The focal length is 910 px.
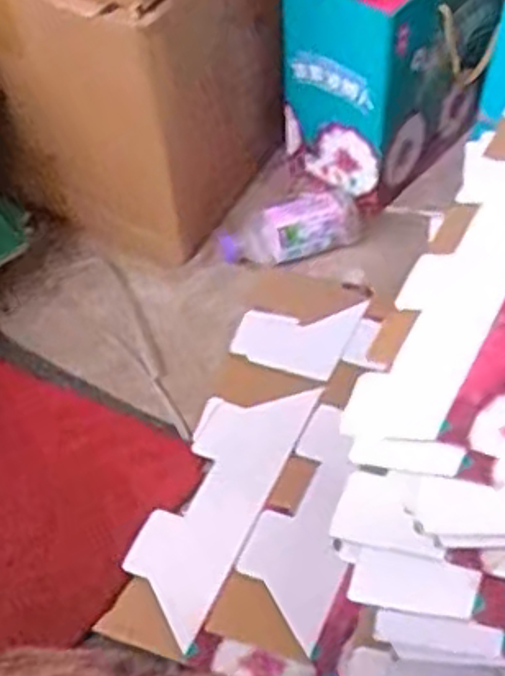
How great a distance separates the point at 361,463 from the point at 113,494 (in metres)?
0.287

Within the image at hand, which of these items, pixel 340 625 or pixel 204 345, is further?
pixel 204 345

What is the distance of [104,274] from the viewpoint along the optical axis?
1.110 m

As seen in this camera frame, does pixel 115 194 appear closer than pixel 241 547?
No

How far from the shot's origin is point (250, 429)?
91.9 centimetres

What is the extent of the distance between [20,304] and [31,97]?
0.224m

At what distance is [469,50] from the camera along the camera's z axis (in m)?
1.122

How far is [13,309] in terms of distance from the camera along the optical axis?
1064 mm

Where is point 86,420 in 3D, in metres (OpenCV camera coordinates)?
(-0.170, 0.086, 0.942)

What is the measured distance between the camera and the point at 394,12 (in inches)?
38.59

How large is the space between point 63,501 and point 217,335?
266 millimetres

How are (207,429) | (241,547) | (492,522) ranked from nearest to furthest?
(492,522) → (241,547) → (207,429)

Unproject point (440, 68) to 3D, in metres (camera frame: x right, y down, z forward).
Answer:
(0.221, -0.312, 1.099)

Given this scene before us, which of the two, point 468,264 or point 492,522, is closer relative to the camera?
point 492,522

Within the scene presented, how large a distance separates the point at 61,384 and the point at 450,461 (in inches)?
18.83

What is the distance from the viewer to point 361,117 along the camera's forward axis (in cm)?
106.4

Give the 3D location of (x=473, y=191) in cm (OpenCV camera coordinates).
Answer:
(20.6, -13.5, 86.3)

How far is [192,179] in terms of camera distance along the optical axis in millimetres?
1124

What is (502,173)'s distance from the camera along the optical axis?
0.846m

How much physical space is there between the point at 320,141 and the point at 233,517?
504mm

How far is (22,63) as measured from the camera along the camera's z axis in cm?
100.8

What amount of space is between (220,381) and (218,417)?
65 mm

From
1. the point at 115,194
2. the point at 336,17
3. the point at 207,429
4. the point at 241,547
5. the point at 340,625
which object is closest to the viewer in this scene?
the point at 340,625
